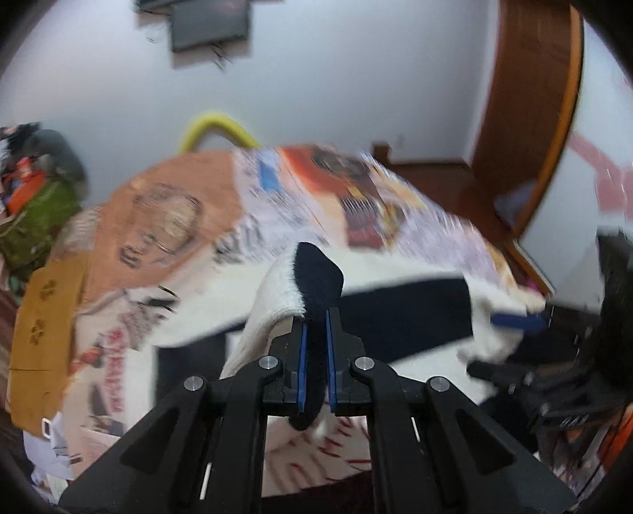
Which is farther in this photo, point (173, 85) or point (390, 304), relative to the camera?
point (173, 85)

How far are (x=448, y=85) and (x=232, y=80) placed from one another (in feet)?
5.048

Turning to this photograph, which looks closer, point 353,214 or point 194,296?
point 194,296

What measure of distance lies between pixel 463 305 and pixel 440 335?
0.048 m

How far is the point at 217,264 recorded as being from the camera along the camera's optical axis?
35.2 centimetres

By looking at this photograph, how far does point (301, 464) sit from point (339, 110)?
156.6cm

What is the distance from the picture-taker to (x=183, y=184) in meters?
0.509

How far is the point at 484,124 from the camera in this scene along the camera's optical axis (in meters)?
1.544

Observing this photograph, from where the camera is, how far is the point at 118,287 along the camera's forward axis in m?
0.347

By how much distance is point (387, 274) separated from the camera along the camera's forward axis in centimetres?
29.4

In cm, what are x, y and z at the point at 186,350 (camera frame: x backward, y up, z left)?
(-23.8, -11.0, 15.3)

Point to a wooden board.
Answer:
(43,316)

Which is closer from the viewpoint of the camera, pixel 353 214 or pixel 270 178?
pixel 353 214

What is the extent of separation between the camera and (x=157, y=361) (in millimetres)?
222

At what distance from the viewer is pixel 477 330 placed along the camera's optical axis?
0.258 m

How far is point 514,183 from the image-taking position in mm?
1486

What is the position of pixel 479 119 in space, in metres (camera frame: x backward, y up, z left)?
(-1.578, 1.225, -1.457)

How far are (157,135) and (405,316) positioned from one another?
1.421 m

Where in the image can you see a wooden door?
(534, 118)
